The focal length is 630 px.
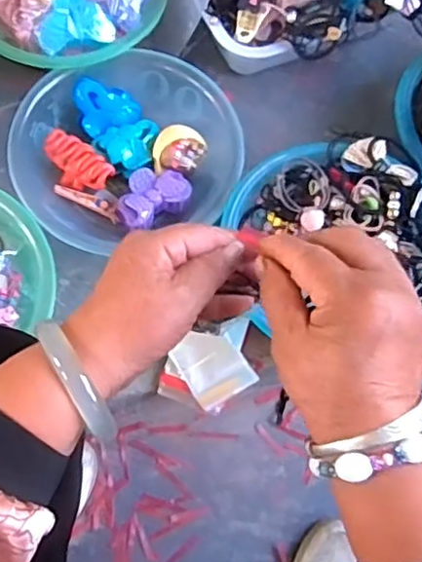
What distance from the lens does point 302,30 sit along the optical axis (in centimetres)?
69.5

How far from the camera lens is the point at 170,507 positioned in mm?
780

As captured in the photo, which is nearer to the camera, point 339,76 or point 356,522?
point 356,522

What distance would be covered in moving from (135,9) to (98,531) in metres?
0.611

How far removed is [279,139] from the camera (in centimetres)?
76.3

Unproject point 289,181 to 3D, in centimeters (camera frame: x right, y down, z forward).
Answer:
(7.6, -9.9, 64.6)

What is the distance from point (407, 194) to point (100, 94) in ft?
1.094

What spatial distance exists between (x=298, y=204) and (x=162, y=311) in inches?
13.31

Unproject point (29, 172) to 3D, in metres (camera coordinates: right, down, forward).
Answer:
(-0.197, -0.117, 0.661)

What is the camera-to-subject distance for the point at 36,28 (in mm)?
669

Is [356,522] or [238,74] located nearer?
[356,522]

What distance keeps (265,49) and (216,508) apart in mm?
543

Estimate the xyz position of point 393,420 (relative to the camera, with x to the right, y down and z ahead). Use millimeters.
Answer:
(82, 64, 310)

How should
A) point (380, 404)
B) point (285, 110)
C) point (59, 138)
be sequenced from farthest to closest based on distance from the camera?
1. point (285, 110)
2. point (59, 138)
3. point (380, 404)

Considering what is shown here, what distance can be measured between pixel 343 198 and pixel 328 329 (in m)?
0.347

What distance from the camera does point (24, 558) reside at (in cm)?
30.1

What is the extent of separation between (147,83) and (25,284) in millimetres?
274

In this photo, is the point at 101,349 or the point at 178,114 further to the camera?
the point at 178,114

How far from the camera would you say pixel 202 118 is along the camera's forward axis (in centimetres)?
71.6

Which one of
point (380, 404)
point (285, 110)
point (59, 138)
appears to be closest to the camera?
point (380, 404)

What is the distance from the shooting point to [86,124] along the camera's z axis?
69.6cm

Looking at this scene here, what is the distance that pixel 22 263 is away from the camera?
0.619 m

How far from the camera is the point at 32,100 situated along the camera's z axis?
2.134 ft
